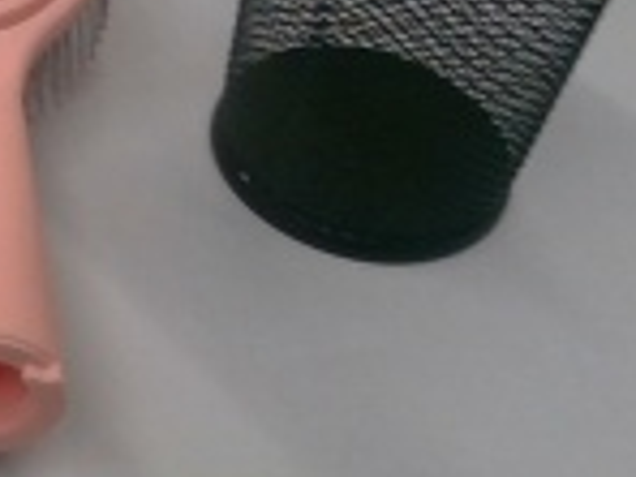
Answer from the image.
<question>depth of the point at (27, 414)
I need it in cm. Round it. Say it as you would aloud.</question>
<answer>Sixteen centimetres.</answer>
<question>depth of the point at (595, 453)
I need it in cm. Round it. Say it as you would aloud.</question>
<answer>Twenty-one centimetres.</answer>
<question>depth of the point at (539, 100)
I need it in cm. Round it. Say it as you would aloud.</question>
<answer>Twenty-two centimetres.</answer>
<question>depth of the point at (75, 174)
I need it in cm. Round it. Say it as you would aloud.</question>
<answer>Twenty-four centimetres.</answer>
<question>depth of the point at (388, 122)
I need it in cm. Round it. Say it as you would aloud.</question>
<answer>Twenty-one centimetres.</answer>
